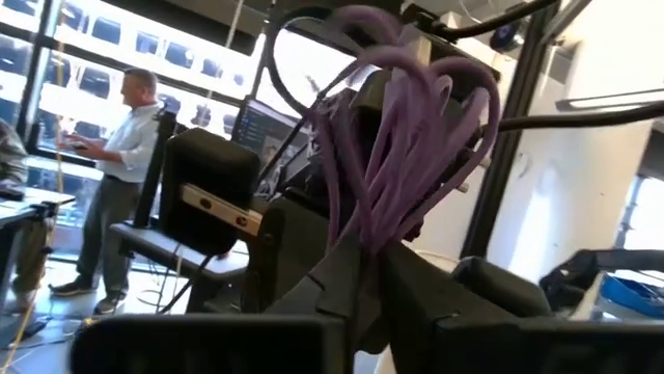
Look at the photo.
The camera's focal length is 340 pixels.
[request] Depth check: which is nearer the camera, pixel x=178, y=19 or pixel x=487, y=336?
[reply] Pixel x=487, y=336.
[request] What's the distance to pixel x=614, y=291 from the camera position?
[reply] 10.0 ft.
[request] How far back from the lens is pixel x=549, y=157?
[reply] 9.5 ft.
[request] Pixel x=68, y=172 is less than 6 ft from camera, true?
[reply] No.
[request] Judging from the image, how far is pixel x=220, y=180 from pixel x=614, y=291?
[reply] 13.1 ft.
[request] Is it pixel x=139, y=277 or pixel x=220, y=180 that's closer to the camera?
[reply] Pixel x=220, y=180.
